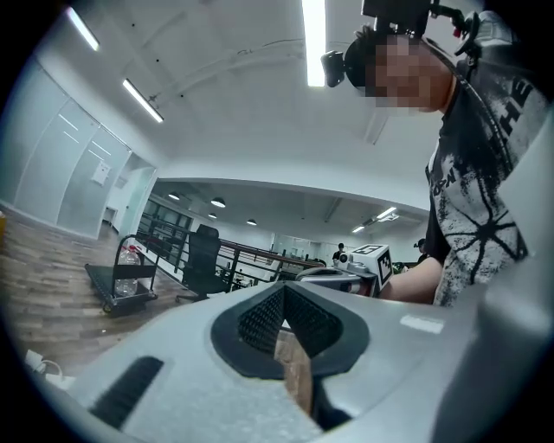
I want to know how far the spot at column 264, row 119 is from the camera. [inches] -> Maybe 90.7 in.
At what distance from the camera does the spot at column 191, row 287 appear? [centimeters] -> Close to 119.5 cm.
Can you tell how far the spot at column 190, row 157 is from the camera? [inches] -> Estimated at 103.6 in.
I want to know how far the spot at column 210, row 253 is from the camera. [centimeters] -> The camera is 165.1 cm from the spot at column 210, row 253.
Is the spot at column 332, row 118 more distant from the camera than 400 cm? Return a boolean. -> false
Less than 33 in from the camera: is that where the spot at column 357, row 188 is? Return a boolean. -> false
